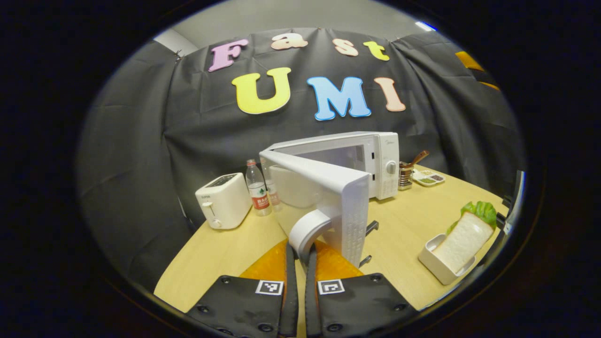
does the utensil holder seen at (404,174) sit closer to the lens than the white toaster seen at (223,199) does
no
Which sits closer to the camera, the small dish seen at (428,178) or the wooden table seen at (225,253), in this frame?
wooden table
Find the depth of the surface at (334,235). [centimetres] Roughly is fine.
12
Give the 3D distance separating the white toaster seen at (223,199) and the wooden table seen at (225,253). [centimetres] Roughly is fine.
20
Could you figure out which of the white microwave seen at (375,159) and the surface at (274,94) is farther away?
surface at (274,94)
Depth-wise, which is further back, the surface at (352,273) or the surface at (250,97)?
surface at (250,97)
Checking: how far is the surface at (238,249) from my camera right now, in centimetres? Roughly is fine.
36
Is the surface at (209,92) set back farther from the camera than the surface at (401,109)?
no
